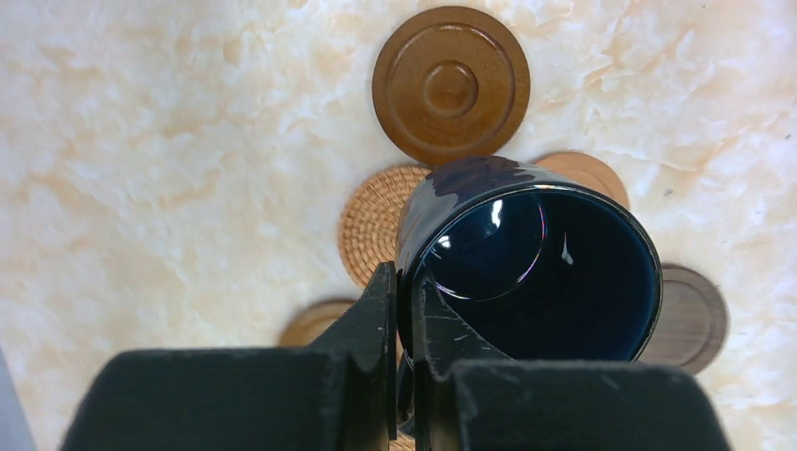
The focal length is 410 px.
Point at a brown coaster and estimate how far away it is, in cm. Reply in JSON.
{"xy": [449, 86], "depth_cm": 28.5}
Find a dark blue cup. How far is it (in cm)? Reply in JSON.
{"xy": [532, 249], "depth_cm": 19.5}
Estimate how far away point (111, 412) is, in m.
0.030
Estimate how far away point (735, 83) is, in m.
0.280
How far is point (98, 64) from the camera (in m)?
0.305
